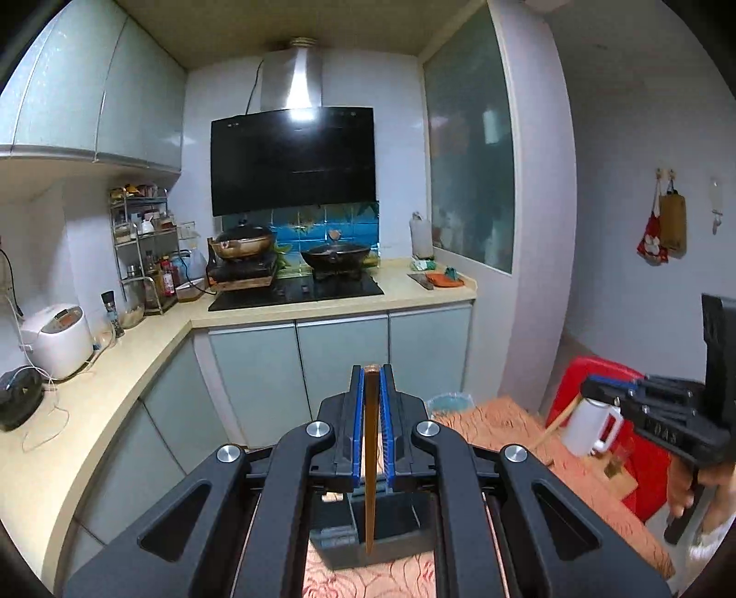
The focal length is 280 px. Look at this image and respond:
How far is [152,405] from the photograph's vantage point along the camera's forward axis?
61.7 centimetres

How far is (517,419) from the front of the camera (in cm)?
57.0

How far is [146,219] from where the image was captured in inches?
38.61

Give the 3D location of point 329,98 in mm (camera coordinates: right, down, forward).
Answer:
(-211, -1145, 1255)

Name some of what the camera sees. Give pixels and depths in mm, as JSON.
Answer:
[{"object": "holder", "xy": [396, 529], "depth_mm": 269}, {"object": "stove", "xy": [299, 285], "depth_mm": 1286}]

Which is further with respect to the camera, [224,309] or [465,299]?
[465,299]

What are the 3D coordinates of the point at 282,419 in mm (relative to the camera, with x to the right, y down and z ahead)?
(-395, 531, 1202)

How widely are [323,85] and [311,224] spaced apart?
0.83 m

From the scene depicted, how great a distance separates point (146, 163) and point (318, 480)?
140.5cm

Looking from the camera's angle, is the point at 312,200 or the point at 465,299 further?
the point at 312,200

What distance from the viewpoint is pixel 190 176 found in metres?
1.24

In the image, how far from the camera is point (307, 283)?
4.319ft

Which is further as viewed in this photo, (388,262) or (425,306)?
(388,262)

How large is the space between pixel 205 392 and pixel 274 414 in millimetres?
332

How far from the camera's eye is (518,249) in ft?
2.80

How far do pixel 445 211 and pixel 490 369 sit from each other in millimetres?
815

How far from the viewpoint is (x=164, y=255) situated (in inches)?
47.40

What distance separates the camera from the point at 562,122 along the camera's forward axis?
70.2 centimetres
